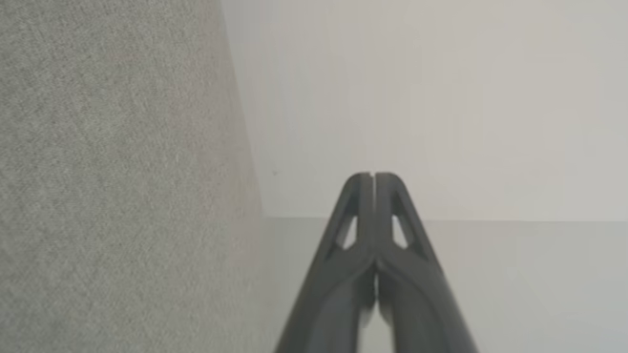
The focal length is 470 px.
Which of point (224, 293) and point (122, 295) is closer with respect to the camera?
point (122, 295)

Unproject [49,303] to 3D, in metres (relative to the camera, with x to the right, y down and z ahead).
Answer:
(-0.100, 0.048, 0.200)

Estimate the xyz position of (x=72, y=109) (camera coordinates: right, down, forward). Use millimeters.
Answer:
(-98, -28, 203)

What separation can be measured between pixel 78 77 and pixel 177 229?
0.122 metres

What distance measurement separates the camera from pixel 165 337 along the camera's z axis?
11.53 inches

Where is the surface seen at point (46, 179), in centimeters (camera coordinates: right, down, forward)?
(-10.1, 0.0, 19.2)

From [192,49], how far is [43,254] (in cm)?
16.8

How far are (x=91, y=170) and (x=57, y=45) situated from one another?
0.181 ft

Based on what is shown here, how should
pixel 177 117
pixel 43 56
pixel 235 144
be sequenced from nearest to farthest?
pixel 43 56
pixel 177 117
pixel 235 144

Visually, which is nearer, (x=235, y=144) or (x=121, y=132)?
(x=121, y=132)

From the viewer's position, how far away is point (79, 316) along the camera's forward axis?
218 millimetres

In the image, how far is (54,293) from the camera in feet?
0.662

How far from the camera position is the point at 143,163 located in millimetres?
259

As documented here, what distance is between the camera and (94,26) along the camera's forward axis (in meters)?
0.212

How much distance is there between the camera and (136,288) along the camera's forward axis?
260mm

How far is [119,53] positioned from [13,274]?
0.106 m

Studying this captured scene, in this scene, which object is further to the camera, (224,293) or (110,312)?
(224,293)

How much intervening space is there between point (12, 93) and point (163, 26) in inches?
4.64

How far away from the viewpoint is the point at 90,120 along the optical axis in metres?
0.214

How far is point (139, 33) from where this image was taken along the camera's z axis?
0.817 feet

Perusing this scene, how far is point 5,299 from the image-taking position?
0.179m

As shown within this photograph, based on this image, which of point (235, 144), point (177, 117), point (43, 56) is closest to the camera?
point (43, 56)

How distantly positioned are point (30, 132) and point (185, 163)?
0.420ft
